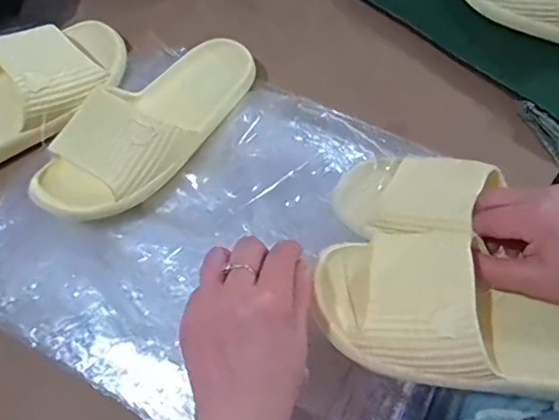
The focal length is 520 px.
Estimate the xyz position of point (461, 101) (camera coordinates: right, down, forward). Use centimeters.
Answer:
(20.6, -12.2, 55.7)

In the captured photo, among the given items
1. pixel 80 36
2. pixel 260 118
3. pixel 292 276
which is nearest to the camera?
pixel 292 276

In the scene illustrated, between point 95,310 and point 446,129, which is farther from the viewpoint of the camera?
point 446,129

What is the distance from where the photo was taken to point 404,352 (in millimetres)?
348

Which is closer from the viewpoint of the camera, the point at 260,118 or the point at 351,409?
the point at 351,409

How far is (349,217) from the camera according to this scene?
450mm

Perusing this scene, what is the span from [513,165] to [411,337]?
287 mm

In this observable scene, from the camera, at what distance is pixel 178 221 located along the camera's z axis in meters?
0.517

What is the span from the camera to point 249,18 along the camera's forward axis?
661 mm

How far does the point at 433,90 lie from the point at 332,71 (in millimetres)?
127

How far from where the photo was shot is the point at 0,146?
550 mm

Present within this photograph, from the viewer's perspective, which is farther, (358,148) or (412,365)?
(358,148)

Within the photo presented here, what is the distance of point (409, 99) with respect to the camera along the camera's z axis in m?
0.587

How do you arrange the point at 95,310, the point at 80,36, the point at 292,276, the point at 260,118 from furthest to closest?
the point at 80,36, the point at 260,118, the point at 95,310, the point at 292,276

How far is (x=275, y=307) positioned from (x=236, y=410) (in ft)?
0.198

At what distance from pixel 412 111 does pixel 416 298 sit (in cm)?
30.0

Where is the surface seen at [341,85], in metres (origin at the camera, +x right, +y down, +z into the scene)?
(0.078, -0.152, 0.619)

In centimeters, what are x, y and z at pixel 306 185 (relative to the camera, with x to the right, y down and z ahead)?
(2.9, -2.4, 51.5)

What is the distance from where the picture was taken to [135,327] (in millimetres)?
478

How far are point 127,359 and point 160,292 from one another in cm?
6.0

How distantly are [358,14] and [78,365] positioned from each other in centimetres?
47.4

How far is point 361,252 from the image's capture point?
411 mm

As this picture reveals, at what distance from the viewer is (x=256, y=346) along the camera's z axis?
1.030 feet
